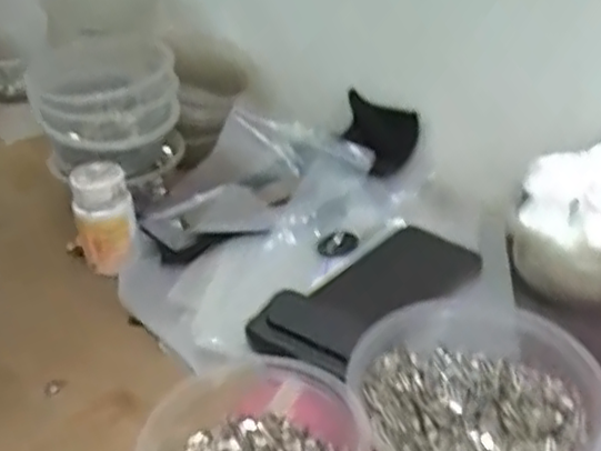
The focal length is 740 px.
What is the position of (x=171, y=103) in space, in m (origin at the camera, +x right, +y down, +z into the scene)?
(-0.110, -0.104, 0.640)

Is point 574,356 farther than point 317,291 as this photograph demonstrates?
No

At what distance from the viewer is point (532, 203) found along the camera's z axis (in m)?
0.529

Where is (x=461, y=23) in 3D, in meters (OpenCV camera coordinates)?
(0.156, -0.195, 0.714)

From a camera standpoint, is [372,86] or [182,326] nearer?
[182,326]

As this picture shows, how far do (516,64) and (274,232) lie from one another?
340 millimetres

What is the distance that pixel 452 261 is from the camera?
578 mm

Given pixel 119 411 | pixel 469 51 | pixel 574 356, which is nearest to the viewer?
pixel 574 356

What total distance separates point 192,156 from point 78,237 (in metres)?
0.122

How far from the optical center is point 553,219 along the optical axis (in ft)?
1.708

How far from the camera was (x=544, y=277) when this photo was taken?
0.519 meters

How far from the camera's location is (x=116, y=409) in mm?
486

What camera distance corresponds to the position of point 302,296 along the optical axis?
1.751 feet

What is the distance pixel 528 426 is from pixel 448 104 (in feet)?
1.340

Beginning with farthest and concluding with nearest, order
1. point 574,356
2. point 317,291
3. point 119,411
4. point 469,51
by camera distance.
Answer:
1. point 469,51
2. point 317,291
3. point 119,411
4. point 574,356

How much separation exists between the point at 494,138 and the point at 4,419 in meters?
0.553

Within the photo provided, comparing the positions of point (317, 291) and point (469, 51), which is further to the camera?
point (469, 51)

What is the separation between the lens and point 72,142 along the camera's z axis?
587mm

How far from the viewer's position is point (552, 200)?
20.64 inches

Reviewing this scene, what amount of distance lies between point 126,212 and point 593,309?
357mm

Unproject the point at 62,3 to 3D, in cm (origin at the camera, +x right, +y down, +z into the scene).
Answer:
(-18.2, -17.0, 57.7)

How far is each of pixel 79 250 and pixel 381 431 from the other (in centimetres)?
33.7

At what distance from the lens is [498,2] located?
720 millimetres
